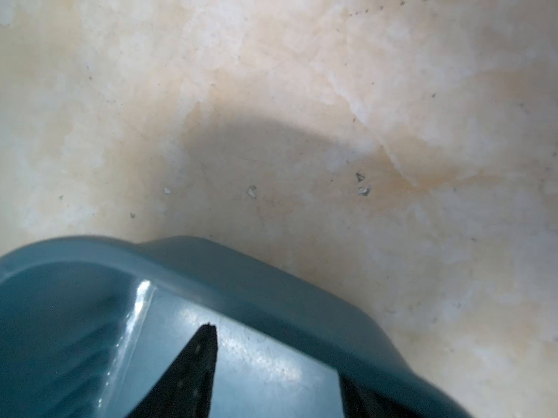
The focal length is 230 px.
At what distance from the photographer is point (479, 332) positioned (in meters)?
0.116

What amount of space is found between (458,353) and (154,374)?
0.500 ft

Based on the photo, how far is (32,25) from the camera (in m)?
0.119

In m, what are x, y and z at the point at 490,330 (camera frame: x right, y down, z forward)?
(0.098, 0.053, 0.116)

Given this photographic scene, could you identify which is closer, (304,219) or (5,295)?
(5,295)

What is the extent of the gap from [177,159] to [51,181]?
76 millimetres

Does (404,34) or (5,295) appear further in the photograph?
(404,34)

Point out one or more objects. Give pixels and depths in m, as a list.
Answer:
- box (68,325): 0.088 m

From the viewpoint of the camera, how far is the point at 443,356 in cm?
11.7

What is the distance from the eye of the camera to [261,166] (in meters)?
0.116

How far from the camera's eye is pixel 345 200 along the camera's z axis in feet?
0.378

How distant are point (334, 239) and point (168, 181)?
90mm

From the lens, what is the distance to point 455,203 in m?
0.113

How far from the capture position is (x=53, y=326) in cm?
8.1

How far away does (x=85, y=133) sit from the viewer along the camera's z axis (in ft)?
0.396

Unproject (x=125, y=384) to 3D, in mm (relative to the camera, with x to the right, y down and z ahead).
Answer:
(-84, 90, 124)

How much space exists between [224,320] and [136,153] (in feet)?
0.307
